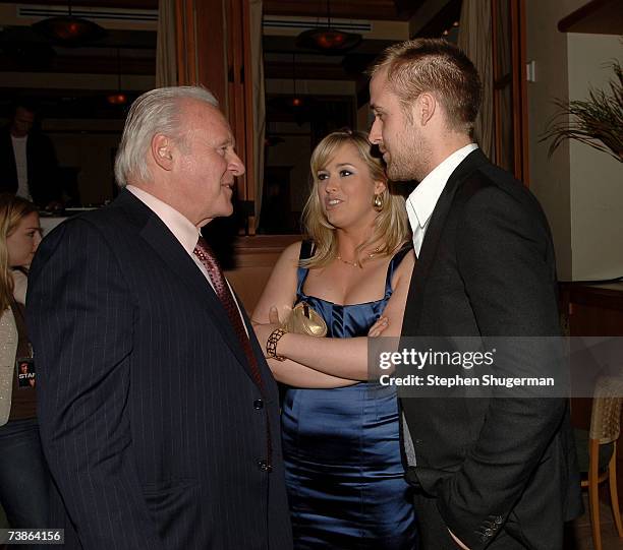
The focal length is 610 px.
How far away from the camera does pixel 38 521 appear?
223cm

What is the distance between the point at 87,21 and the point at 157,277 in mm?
5733

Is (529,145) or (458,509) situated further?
(529,145)

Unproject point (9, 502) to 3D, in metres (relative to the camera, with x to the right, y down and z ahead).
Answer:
(-1.12, 0.84, 2.24)

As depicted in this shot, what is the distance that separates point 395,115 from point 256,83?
9.33ft

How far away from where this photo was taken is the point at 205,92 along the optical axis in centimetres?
152

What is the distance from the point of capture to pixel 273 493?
4.78ft

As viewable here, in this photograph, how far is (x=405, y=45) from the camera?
4.56 ft

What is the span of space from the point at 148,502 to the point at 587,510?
3.16m

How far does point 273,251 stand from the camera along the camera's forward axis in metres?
3.53

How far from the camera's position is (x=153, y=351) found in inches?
47.3

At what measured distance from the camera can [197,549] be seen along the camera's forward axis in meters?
1.24

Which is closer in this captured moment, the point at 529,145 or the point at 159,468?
the point at 159,468

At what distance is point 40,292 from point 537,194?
405cm

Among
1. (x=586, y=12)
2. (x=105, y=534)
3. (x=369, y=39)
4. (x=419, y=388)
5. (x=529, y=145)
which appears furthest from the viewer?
(x=369, y=39)

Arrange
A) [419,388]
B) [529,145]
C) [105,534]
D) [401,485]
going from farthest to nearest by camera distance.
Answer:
[529,145]
[401,485]
[419,388]
[105,534]

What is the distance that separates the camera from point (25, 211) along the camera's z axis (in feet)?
8.15

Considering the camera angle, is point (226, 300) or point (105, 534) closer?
point (105, 534)

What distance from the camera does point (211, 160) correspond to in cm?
144

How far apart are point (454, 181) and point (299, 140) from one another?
580 inches

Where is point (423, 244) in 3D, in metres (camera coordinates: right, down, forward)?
(0.24, -0.07, 1.29)

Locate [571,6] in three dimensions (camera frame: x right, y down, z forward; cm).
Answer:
(170, -175, 396)

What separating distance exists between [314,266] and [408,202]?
700 millimetres
